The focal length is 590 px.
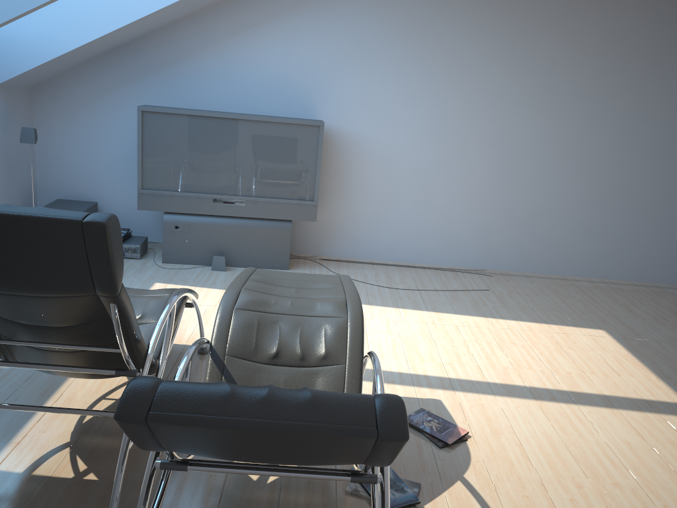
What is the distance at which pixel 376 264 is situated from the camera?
245 inches

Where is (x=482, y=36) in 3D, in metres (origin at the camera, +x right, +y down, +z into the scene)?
(1.39, -2.10, 5.66)

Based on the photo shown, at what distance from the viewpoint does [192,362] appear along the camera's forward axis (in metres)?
3.70

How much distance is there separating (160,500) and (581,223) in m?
5.35

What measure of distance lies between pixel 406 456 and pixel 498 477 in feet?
1.47

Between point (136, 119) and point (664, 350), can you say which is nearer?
point (664, 350)

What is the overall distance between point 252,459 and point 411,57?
191 inches

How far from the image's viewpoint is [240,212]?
5.60 metres

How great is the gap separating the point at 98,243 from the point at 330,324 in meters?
1.20

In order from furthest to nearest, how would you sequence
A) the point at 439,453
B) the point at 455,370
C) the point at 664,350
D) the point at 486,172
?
1. the point at 486,172
2. the point at 664,350
3. the point at 455,370
4. the point at 439,453

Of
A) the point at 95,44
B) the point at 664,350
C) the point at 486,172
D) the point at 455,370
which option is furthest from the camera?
the point at 486,172

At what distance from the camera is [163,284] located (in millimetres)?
5040

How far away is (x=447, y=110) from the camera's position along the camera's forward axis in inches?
230

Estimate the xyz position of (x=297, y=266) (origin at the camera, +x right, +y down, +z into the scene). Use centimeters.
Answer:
(-42, 12, 592)

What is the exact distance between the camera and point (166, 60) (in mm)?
5671

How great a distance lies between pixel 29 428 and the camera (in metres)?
2.88

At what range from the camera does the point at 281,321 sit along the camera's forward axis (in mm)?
2845

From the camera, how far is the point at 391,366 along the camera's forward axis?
154 inches

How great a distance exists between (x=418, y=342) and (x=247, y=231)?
7.00ft

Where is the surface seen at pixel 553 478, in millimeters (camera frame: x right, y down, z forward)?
(1050, 1099, 2870)

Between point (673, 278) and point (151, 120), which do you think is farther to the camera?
point (673, 278)

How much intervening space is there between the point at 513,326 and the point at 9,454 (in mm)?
3655

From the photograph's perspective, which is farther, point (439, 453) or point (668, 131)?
point (668, 131)
